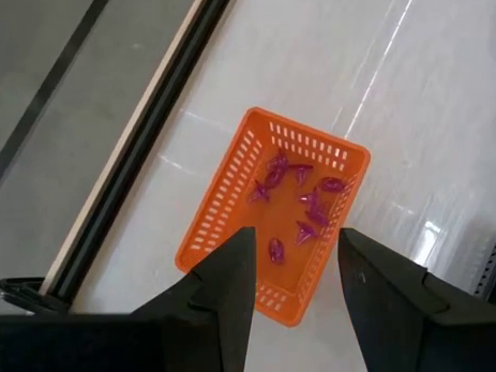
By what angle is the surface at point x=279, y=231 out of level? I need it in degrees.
2 degrees
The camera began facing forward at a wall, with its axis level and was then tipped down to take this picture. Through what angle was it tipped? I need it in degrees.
73 degrees
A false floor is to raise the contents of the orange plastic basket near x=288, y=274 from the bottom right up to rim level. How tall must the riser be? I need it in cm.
5.5cm
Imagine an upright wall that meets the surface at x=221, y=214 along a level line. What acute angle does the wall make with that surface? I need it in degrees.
12 degrees
